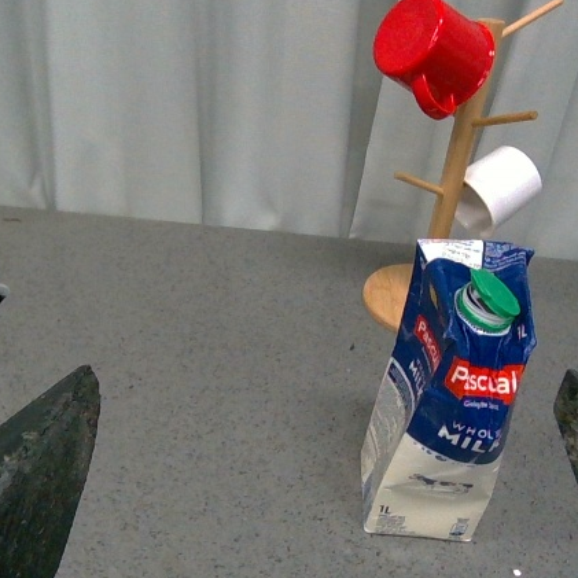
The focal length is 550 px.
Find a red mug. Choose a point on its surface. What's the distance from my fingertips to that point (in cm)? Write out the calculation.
Where the fingertips would meet: at (328, 386), depth ≈ 10.2 cm
Red mug: at (431, 52), depth ≈ 39.6 cm
Ahead = object depth − fingertip depth = 39.6 − 10.2 = 29.4 cm
Right of the fingertips ≈ 10.5 cm
Down from the fingertips ≈ -18.8 cm
Distance = √(ahead² + right² + down²) = √(29.4² + 10.5² + (-18.8)²) = 36.4 cm
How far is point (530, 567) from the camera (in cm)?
36.5
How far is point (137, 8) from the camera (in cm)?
59.3
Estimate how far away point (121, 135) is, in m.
0.676
